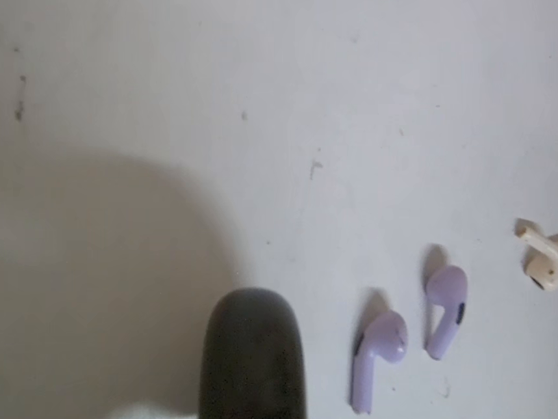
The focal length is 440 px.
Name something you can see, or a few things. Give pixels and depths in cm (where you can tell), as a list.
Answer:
- white earbuds (554, 262): 20.4 cm
- black case (251, 353)

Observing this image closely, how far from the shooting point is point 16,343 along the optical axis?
89 mm

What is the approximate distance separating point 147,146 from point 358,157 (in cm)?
7.1

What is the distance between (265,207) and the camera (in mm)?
123

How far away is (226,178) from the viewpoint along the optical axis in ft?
0.379

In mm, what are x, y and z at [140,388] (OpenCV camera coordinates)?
(-34, 41, 105)

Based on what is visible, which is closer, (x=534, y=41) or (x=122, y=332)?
(x=122, y=332)

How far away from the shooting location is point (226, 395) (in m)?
0.082

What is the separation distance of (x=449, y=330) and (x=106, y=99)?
13.4cm

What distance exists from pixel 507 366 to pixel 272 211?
0.148 metres

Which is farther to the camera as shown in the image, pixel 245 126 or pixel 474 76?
pixel 474 76

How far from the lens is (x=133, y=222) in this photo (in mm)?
102

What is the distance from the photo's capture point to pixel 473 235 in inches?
7.28

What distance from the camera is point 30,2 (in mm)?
87

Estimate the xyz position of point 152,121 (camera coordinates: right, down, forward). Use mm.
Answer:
(-31, -20, 104)

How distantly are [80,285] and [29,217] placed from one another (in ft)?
0.058

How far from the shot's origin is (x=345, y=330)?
5.67 inches

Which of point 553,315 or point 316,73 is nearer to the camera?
point 316,73
